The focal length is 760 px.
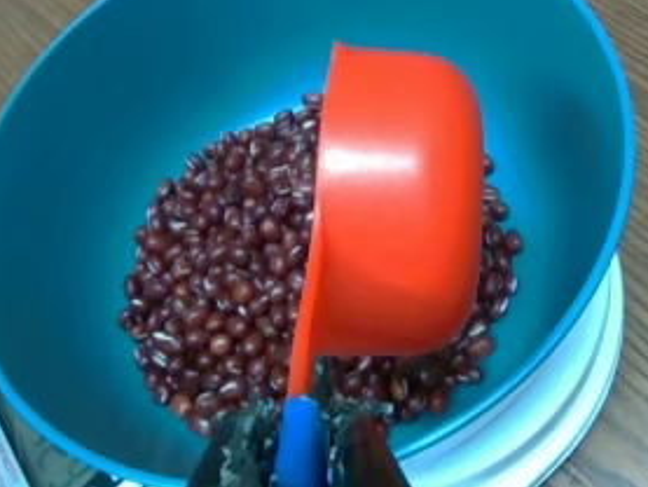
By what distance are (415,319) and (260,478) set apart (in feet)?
0.22

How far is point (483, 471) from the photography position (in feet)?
0.67

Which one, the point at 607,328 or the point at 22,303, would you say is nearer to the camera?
the point at 22,303

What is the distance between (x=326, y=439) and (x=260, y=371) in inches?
4.80

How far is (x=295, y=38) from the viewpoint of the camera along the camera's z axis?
0.25 meters

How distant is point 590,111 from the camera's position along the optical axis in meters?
0.18

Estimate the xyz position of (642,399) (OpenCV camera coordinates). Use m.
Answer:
(0.097, 0.047, 0.236)

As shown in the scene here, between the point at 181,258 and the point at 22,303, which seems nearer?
the point at 22,303

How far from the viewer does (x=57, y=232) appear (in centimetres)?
22.3

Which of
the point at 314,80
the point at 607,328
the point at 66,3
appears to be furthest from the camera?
the point at 66,3

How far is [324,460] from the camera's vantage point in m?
0.09

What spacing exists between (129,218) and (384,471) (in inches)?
7.33

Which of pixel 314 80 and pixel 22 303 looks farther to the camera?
pixel 314 80

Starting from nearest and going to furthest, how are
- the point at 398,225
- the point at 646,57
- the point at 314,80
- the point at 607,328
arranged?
1. the point at 398,225
2. the point at 607,328
3. the point at 314,80
4. the point at 646,57

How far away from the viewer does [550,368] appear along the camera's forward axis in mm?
206

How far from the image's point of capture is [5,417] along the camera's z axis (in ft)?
0.87

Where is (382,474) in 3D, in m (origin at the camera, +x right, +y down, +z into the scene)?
(0.006, 0.022, 0.077)

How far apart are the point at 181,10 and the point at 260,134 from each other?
0.05m

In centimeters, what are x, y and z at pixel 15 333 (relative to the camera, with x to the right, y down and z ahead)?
(-7.5, 2.2, 18.8)

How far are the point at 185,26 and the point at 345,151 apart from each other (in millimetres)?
129

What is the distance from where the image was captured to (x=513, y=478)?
21.3cm

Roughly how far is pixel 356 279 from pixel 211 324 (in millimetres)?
89

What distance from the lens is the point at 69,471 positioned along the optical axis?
0.25 metres
